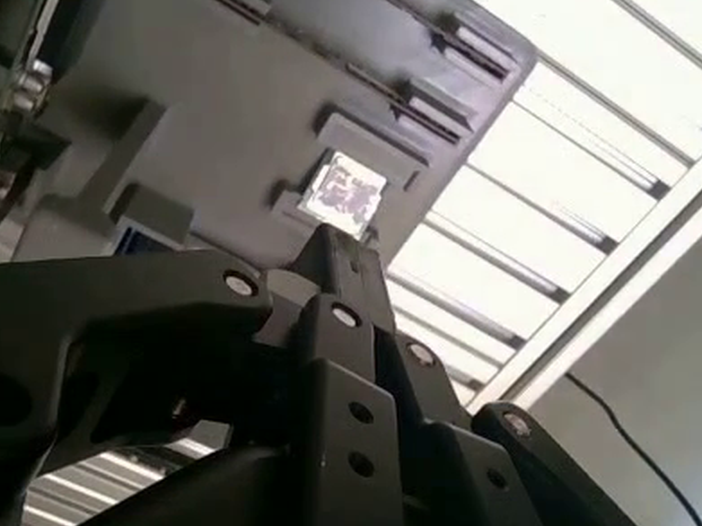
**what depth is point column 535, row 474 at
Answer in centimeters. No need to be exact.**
Close to 11 centimeters.

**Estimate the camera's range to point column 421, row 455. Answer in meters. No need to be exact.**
Around 0.10 meters.

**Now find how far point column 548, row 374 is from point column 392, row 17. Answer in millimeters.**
Approximately 239 millimeters.

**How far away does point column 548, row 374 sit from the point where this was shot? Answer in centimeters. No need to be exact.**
About 44 centimeters.

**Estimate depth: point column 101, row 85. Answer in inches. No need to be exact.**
Somewhere near 13 inches.

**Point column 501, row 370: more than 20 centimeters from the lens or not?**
Yes.

